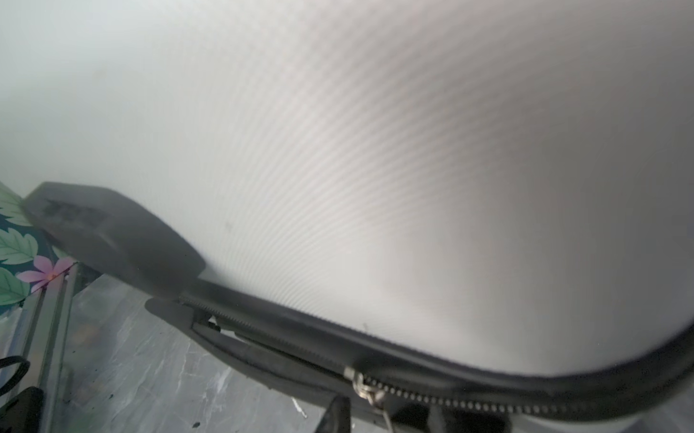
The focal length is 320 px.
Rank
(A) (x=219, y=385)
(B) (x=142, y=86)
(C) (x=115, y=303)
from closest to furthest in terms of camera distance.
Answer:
1. (B) (x=142, y=86)
2. (A) (x=219, y=385)
3. (C) (x=115, y=303)

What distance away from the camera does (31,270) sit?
49.5 centimetres

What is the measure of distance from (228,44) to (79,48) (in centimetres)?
3.4

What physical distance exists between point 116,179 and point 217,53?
0.052m

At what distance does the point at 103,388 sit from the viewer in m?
0.303

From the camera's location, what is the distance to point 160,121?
0.063m

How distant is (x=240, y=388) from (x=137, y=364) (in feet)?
0.425

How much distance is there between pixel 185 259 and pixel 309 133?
2.41 inches

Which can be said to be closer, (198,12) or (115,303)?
(198,12)

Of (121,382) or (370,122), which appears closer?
(370,122)

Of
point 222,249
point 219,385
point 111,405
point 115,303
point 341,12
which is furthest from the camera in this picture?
point 115,303

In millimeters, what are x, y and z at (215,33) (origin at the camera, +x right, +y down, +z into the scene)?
(-18, -24, 47)

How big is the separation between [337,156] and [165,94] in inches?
1.27

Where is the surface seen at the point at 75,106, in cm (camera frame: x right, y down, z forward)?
(-5.5, -2.1, 7.4)

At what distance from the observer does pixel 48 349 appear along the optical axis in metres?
0.385

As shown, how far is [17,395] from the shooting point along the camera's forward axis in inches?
12.97

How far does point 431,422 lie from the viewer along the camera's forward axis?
0.076 m

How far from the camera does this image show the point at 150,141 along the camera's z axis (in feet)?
0.222

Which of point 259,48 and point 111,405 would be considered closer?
point 259,48

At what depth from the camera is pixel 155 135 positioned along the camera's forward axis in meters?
0.066

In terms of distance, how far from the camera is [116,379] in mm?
304

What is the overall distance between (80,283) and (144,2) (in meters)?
0.542

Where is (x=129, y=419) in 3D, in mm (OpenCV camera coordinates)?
(-164, 147, 264)
